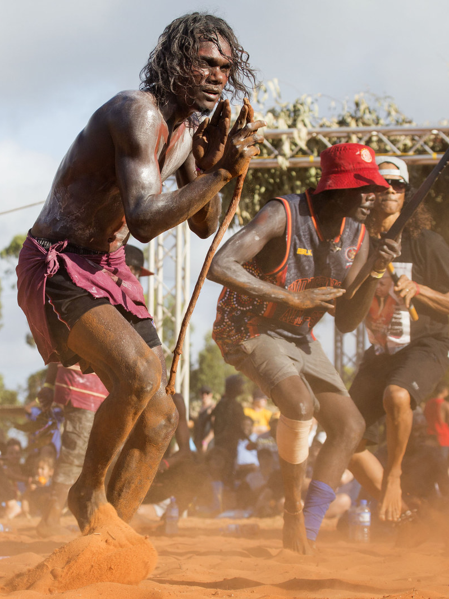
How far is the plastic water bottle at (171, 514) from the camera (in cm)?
1228.9
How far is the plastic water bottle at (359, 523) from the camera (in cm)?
1207.0
